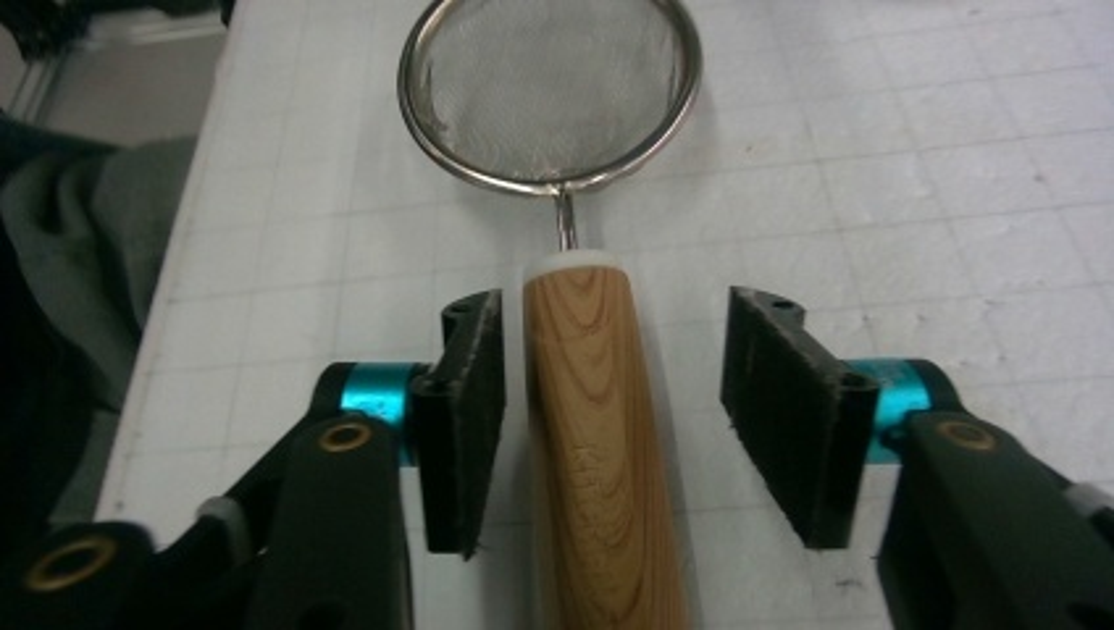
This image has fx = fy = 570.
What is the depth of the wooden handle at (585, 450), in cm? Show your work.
True size ≈ 2.0 cm
Endpoints: (538, 458), (657, 440)
Size in the image = sqrt((657 - 538)^2 + (458 - 440)^2) = 120 px
Distance = focal length * true size / size in the image = 570 * 2.0 / 120 = 9.5 cm
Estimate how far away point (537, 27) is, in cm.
14.9
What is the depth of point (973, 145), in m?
0.137
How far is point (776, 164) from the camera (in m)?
0.141
